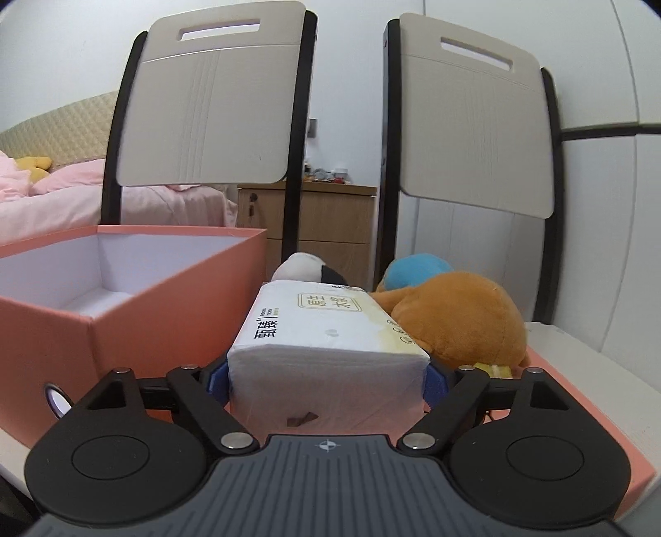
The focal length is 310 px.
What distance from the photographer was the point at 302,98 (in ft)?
1.280

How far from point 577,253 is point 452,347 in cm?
41.7

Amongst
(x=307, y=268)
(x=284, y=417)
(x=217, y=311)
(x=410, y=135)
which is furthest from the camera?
(x=410, y=135)

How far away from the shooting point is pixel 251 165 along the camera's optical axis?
1.341 ft

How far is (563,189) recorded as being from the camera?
0.412 m

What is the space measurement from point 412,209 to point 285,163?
1.027m

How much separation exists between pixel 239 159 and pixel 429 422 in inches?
16.67

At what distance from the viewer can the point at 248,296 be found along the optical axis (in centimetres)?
31.1

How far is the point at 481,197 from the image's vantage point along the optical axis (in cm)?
41.7

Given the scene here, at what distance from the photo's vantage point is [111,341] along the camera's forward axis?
9.4 cm

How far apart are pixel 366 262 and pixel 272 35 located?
0.687 metres

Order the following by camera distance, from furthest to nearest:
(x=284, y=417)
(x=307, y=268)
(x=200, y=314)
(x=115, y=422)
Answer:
(x=307, y=268) > (x=200, y=314) > (x=284, y=417) > (x=115, y=422)

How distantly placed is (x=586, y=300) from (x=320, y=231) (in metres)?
0.706

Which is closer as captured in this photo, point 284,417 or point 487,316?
point 284,417

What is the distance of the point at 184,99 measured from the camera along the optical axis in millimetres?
387

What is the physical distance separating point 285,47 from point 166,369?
0.466 metres

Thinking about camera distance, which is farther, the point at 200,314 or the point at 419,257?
the point at 419,257

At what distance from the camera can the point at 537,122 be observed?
0.399 meters

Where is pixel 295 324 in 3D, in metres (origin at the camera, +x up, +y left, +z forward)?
(-0.019, 0.013, 0.126)

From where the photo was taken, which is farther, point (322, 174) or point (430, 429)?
point (322, 174)

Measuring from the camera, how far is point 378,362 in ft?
0.360

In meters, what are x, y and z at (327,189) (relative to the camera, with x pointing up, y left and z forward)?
(0.250, 0.000, 0.859)

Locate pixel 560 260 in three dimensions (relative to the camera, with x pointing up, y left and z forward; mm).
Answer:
(32, -425, 445)
